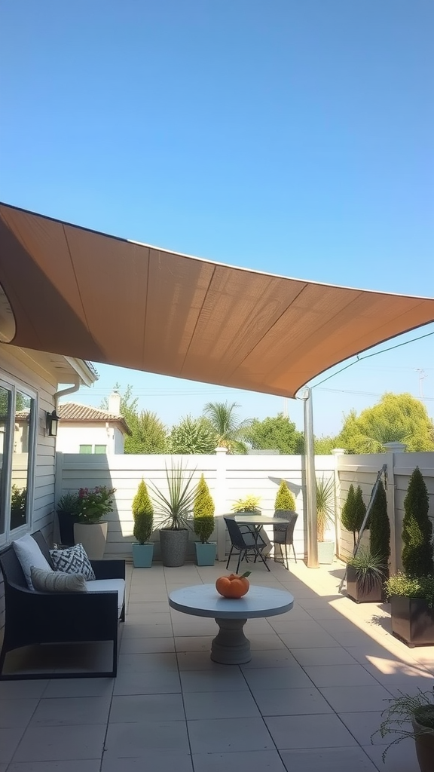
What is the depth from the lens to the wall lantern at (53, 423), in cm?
746.5
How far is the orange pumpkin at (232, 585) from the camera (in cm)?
410.9
